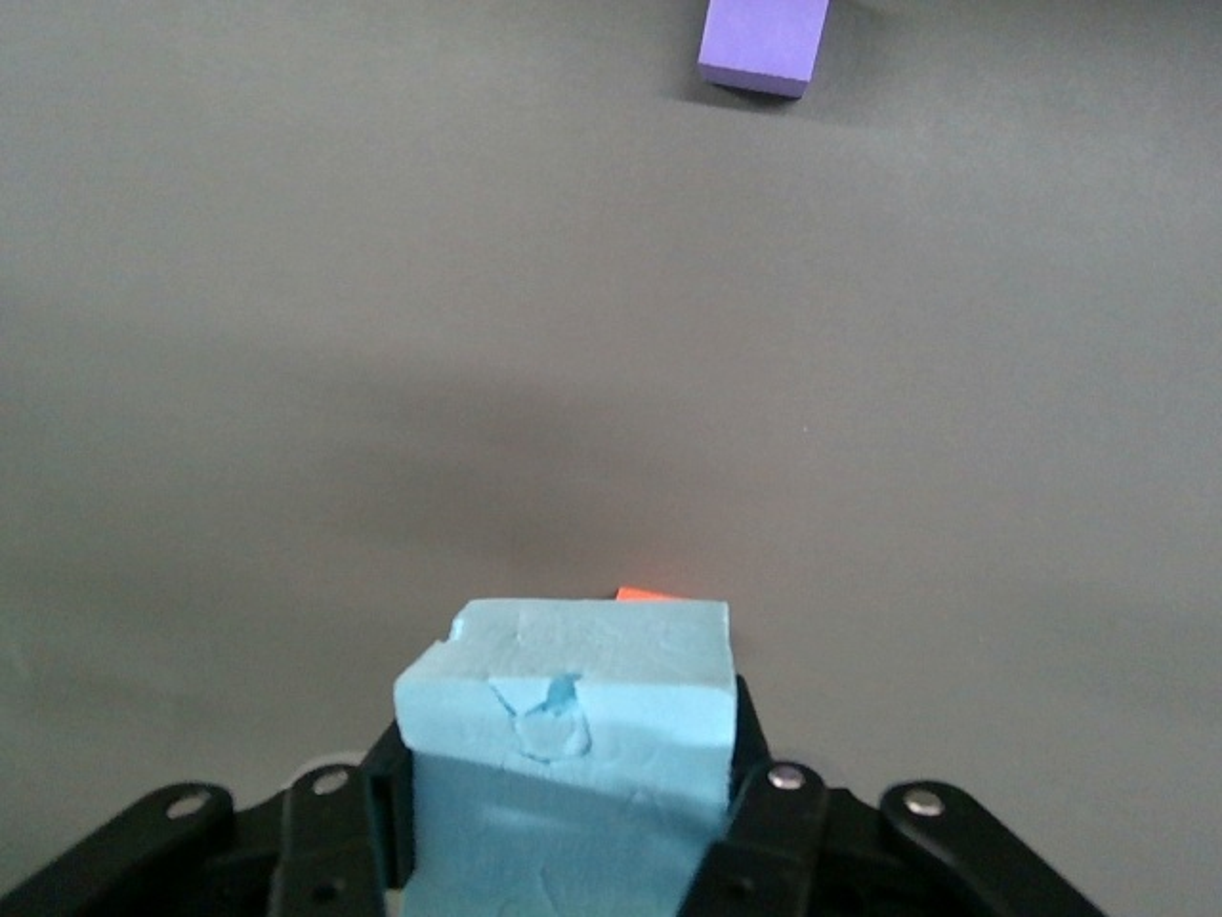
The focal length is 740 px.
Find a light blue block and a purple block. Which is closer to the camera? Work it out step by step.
Light blue block: at (566, 726), depth ≈ 13.1 cm
Purple block: at (760, 42), depth ≈ 39.4 cm
Compare the depths: 13.1 < 39.4
Answer: light blue block
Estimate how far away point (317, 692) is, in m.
0.648
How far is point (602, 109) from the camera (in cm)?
47.0
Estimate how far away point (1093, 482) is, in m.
0.489
